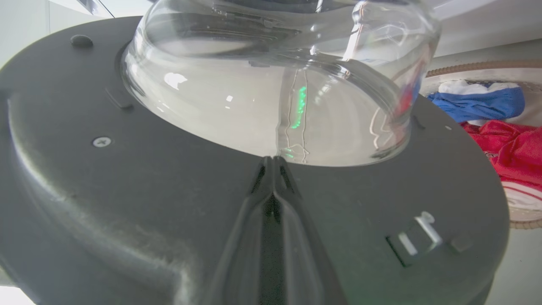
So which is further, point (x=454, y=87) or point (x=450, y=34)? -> Point (x=454, y=87) is further.
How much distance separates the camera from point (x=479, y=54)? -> About 13.8 inches from the camera.
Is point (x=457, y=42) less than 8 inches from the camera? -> no
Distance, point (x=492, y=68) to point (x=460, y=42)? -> ~3.0 inches
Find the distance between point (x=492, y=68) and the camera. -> 12.1 inches from the camera.
